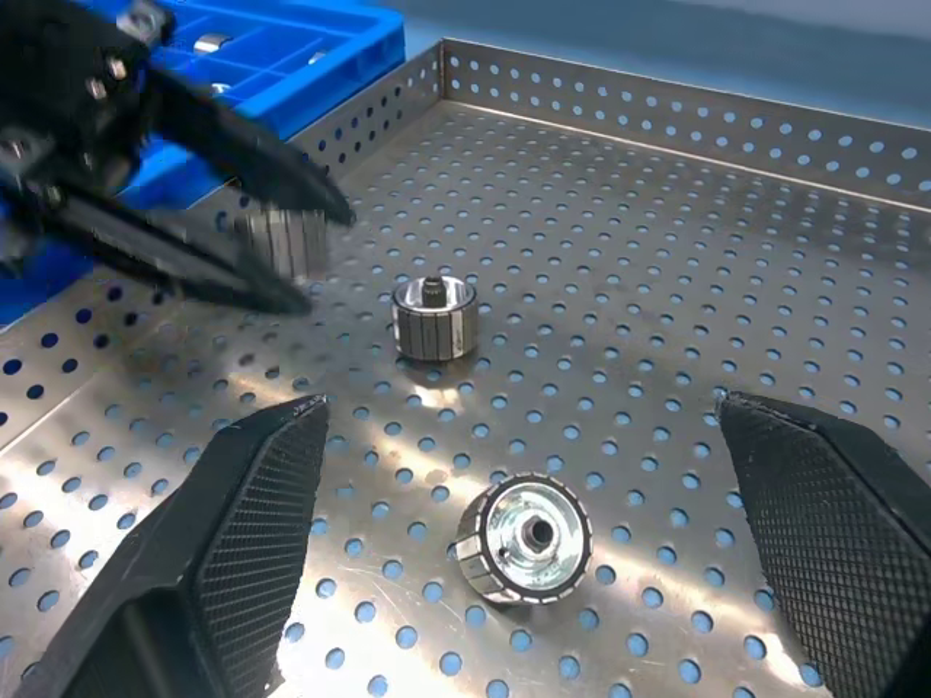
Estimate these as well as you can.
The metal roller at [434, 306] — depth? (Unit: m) 0.249 m
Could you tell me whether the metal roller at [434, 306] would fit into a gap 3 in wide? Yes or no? Yes
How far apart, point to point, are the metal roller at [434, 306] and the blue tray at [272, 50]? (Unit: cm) 31.3 cm
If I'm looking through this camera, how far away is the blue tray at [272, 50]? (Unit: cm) 43.7 cm
